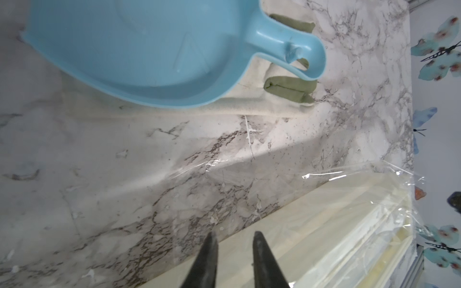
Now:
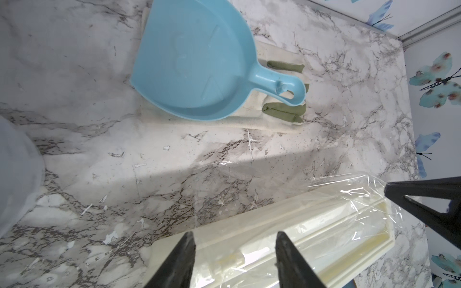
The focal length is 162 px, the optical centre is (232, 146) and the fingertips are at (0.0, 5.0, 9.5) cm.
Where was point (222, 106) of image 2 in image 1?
[208, 83]
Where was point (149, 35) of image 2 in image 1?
out of view
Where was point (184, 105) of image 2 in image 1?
[144, 83]
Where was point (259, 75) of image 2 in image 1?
[263, 33]
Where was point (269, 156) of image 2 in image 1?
[272, 150]
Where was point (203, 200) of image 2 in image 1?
[188, 222]
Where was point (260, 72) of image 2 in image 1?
[265, 27]
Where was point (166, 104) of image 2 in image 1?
[109, 81]
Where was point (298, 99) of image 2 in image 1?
[315, 71]
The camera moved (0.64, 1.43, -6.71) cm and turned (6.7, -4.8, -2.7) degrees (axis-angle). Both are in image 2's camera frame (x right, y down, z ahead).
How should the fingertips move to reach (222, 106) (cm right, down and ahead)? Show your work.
Match in image 1: (208, 83)
Lens distortion: small
With the camera's turn undone = (208, 83) rotated by (-6.7, 4.8, 2.7) degrees = (225, 104)
Shift in x = 225 - 222 = 3 px, too small to triangulate
Depth by eye: about 20.9 cm
Right of the camera: about -1.3 cm
Down from the camera: about -4.9 cm
From the fingertips = (right, down, depth) - fingertips = (-1.3, -4.9, 20.9) - (0.0, 5.0, 9.5) = (-1.3, -9.9, 11.4) cm
Between the fingers? no
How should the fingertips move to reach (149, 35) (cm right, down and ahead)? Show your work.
Match in image 1: out of view, so can't triangulate
Depth by eye: about 17.6 cm
Right of the camera: about -9.0 cm
Down from the camera: about -11.4 cm
From the fingertips = (right, down, depth) - fingertips = (-9.0, -11.4, 17.6) - (0.0, 5.0, 9.5) = (-9.0, -16.4, 8.1) cm
Between the fingers? no
